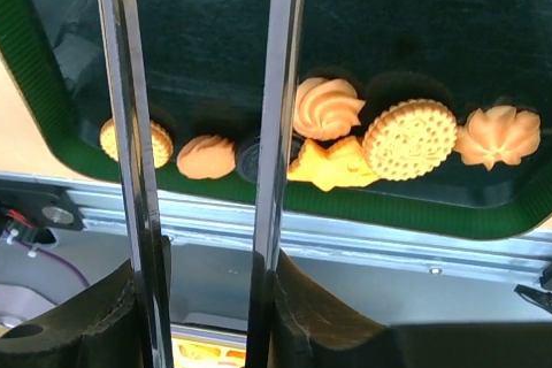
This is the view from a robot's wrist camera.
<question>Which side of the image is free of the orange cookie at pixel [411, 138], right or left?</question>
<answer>left</answer>
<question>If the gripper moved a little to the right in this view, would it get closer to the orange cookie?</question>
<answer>yes</answer>
